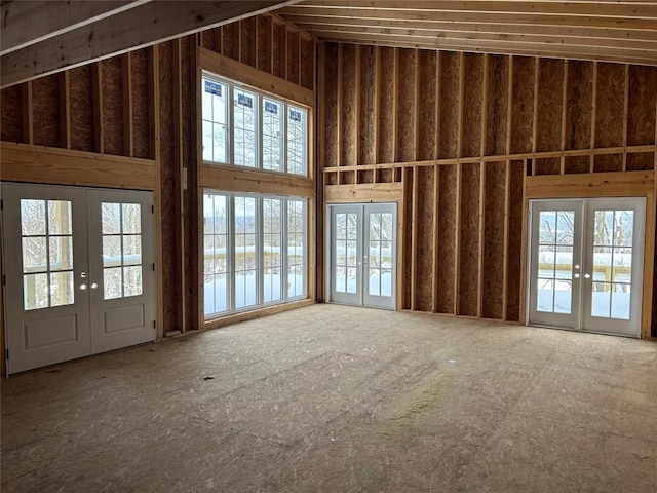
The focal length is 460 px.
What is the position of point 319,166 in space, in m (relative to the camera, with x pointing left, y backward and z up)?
(0.18, -9.48, 1.64)

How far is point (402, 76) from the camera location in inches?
337

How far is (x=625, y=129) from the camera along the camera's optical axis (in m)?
6.74

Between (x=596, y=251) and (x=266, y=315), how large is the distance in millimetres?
5444

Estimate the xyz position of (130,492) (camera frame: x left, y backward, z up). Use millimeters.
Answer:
(1196, -2779, -1488)

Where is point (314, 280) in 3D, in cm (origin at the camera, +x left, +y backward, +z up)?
(29, -951, -71)

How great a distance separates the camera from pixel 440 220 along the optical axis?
8.34 m

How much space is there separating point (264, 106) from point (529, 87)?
4.46m

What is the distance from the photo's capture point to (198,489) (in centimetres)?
281

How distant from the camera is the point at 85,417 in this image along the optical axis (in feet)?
12.7

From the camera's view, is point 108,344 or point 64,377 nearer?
point 64,377

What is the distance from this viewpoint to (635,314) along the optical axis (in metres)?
6.76

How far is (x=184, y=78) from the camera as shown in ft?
22.1

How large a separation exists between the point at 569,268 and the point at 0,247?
758cm

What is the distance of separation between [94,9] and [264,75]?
228 inches

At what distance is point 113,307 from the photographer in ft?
19.2

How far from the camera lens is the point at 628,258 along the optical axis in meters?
6.78

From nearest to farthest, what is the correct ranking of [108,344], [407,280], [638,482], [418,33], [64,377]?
1. [638,482]
2. [64,377]
3. [108,344]
4. [418,33]
5. [407,280]

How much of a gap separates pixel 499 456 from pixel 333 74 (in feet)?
25.9

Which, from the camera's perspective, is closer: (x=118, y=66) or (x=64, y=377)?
(x=64, y=377)

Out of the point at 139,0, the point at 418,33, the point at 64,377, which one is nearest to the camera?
the point at 139,0

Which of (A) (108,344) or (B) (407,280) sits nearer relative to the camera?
(A) (108,344)

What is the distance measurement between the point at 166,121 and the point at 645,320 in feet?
24.5
